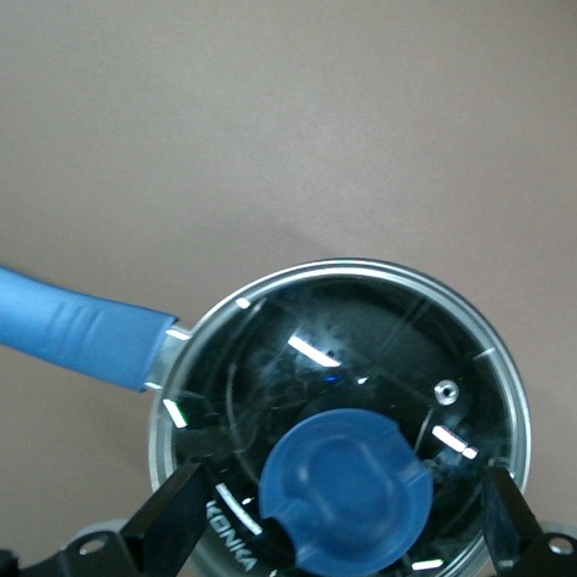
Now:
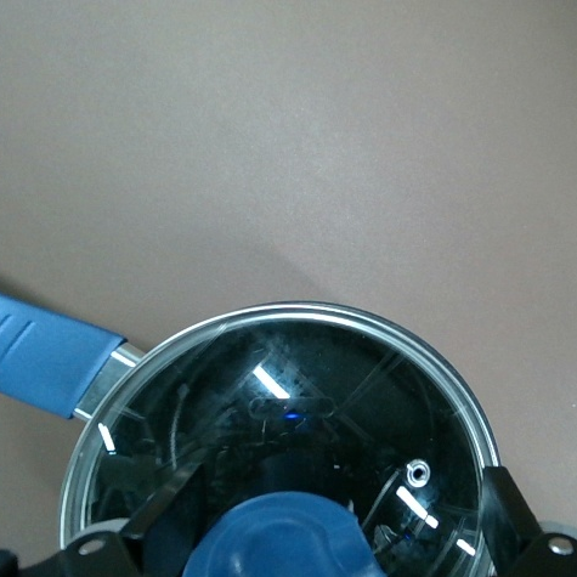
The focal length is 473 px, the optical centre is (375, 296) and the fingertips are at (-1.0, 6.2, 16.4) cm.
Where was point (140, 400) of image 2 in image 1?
[197, 368]
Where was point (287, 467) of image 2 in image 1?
[333, 402]
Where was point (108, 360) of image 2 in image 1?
[165, 337]
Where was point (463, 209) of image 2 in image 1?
[458, 163]
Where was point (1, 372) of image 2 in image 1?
[84, 356]
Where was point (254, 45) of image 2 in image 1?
[243, 44]
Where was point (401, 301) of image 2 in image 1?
[413, 256]
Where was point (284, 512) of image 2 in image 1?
[335, 427]
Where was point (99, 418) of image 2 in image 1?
[166, 389]
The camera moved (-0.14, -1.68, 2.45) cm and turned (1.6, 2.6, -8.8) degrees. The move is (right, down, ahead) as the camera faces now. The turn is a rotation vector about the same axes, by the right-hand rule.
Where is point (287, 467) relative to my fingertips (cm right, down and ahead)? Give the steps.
Same point in image 1: (333, 402)
Lens distortion: small
Corrected for the turn = (333, 402) rotated by (-1.6, -2.6, 8.8) degrees = (294, 407)
Parallax in y = 407 - 467 = -60 px
Pixels from centre = 407 - 296 = 111 px
Depth = (focal length * move down - pixels from centre * move ahead) / parallax = (473 * (-1.68) - 111 * 2.45) / (-60) = (-794.64 - 271.95) / (-60) = -1066.59 / (-60) = 17.8 cm
Right of the camera = (x - centre x) * depth / focal length = (287 - 375) * 17.8 / 473 = -3.3 cm
Down from the camera = (y - centre y) * depth / focal length = (467 - 296) * 17.8 / 473 = 6.4 cm
Offset = (right, down, depth) - fingertips = (-3.3, 6.4, 17.8) - (-1.0, 6.2, 16.4) = (-2.3, 0.2, 1.4) cm
Would the fingertips close on that exact spot? maybe
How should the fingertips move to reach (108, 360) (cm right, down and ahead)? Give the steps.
Same point in image 1: (165, 337)
Lens distortion: small
Corrected for the turn = (165, 337) rotated by (-1.6, -2.6, 8.8) degrees = (133, 316)
Parallax in y = 316 - 360 = -44 px
Pixels from centre = 316 - 296 = 20 px
Depth = (focal length * move down - pixels from centre * move ahead) / parallax = (473 * (-1.68) - 20 * 2.45) / (-44) = (-794.64 - 49) / (-44) = -843.64 / (-44) = 19.2 cm
Right of the camera: about -11.0 cm
Down from the camera: about 2.6 cm
Offset = (right, down, depth) - fingertips = (-11.0, 2.6, 19.2) - (-1.0, 6.2, 16.4) = (-10.0, -3.6, 2.8) cm
Would the fingertips close on that exact spot? no
